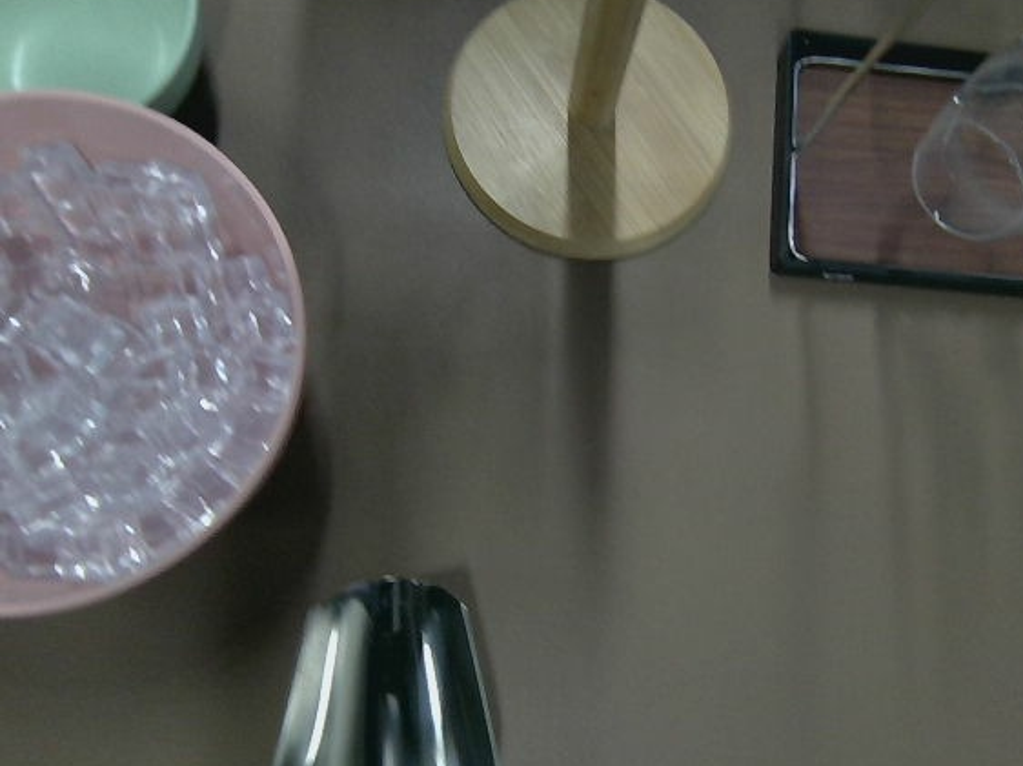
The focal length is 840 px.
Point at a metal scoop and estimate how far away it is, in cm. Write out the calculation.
Pixel: (386, 761)
Edge pixels: (284, 719), (488, 719)
Size in pixels = 488 - 284 = 204 px
Real size ≈ 8.8 cm
Distance from the camera = focal length * real size / size in pixels = 840 * 8.8 / 204 = 36.2 cm
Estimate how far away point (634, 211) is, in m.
0.429
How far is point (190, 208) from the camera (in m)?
0.354
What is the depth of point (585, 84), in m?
0.399
